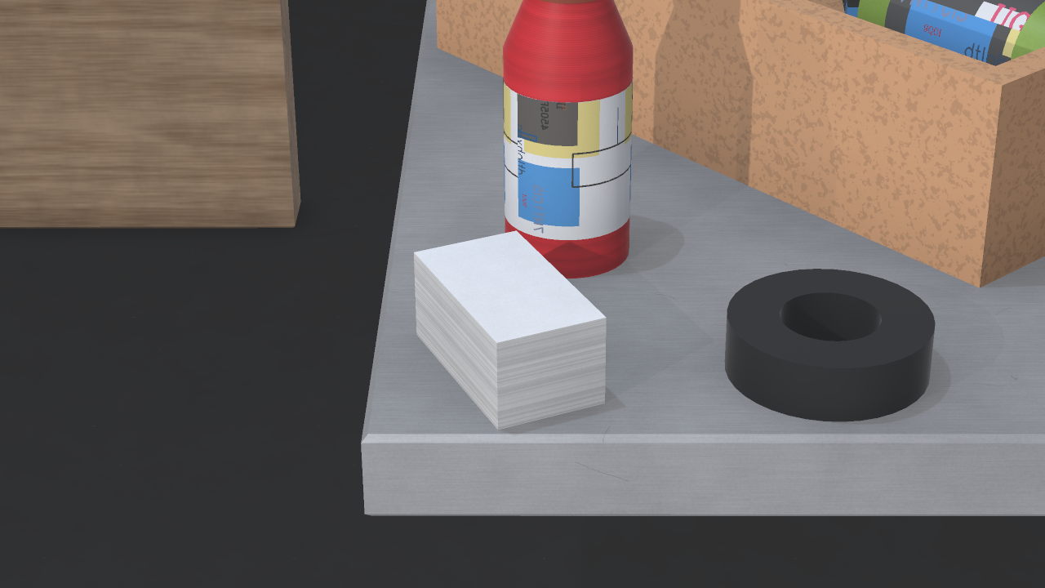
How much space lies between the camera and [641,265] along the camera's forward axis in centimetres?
72.5

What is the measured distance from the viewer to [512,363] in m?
0.621

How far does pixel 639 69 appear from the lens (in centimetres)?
81.0

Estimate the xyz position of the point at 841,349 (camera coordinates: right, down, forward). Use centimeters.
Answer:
(9.8, 1.7, 63.4)

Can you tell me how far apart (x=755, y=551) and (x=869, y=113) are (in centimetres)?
132.4

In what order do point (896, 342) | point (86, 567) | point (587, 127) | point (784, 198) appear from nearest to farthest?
point (896, 342) → point (587, 127) → point (784, 198) → point (86, 567)

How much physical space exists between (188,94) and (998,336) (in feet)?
6.463

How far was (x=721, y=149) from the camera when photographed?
788mm

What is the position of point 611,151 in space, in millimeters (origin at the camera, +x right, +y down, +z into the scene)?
(30, -48, 700)

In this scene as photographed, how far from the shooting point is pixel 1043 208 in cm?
71.8

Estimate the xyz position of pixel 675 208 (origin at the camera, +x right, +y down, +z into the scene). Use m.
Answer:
(0.057, -0.032, 0.766)

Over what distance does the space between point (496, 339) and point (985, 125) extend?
18.8 centimetres

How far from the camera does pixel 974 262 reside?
2.320 feet

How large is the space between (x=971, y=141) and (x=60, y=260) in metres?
2.004

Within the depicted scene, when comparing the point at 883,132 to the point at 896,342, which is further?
the point at 883,132

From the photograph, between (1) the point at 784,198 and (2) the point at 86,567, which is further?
(2) the point at 86,567

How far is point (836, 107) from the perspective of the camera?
2.410ft

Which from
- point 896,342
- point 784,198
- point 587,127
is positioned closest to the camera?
point 896,342

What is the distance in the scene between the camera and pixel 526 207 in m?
0.710

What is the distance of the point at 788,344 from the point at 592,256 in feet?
0.332

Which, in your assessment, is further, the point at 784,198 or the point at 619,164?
the point at 784,198

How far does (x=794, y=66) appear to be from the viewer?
29.29 inches

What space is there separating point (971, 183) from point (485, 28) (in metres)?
0.259
